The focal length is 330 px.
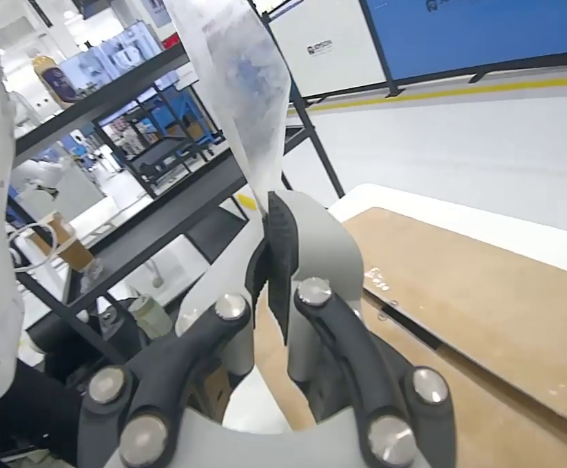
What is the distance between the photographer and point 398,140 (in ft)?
6.530

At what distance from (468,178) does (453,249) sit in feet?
4.337

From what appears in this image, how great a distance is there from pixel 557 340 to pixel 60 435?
900 mm

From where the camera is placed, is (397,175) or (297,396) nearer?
(297,396)

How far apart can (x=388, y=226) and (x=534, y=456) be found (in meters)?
0.242

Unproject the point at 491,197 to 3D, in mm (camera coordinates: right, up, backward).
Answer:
(824, 130, -1312)

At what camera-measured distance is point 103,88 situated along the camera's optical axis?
612 millimetres

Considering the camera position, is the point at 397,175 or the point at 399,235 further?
the point at 397,175

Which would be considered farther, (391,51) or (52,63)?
(391,51)

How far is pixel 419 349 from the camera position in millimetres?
268

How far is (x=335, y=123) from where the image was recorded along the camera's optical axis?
8.906ft

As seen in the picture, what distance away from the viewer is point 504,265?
28.8 cm

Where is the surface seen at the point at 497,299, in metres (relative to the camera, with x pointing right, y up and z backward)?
(0.168, -0.054, -0.267)

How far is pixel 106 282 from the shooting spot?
0.701 meters

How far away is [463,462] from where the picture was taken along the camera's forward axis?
20.7 centimetres

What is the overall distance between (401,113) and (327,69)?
46.26 inches

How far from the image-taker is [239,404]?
0.514 metres
